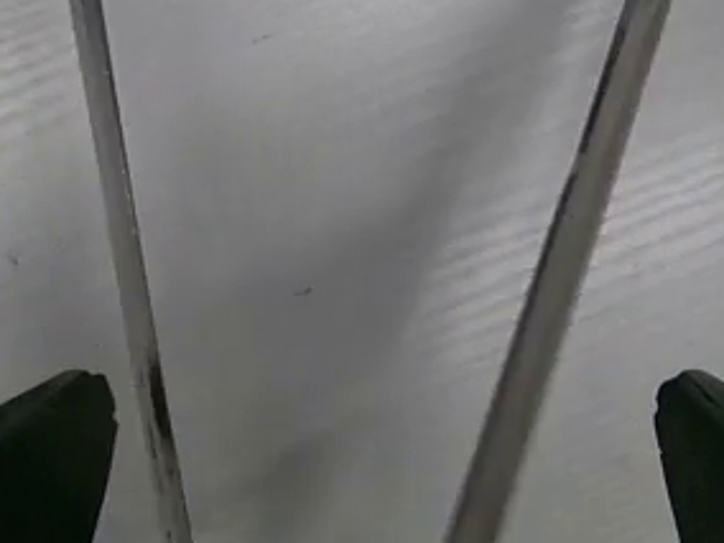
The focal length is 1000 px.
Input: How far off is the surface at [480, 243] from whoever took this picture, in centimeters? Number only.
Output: 21.1
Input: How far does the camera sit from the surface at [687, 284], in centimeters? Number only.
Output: 22.2
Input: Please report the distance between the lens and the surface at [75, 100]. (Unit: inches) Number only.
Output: 7.5
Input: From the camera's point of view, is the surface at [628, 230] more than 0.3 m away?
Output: No.
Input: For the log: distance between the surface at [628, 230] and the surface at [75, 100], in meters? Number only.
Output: 0.118
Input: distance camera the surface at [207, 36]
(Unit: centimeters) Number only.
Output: 19.4
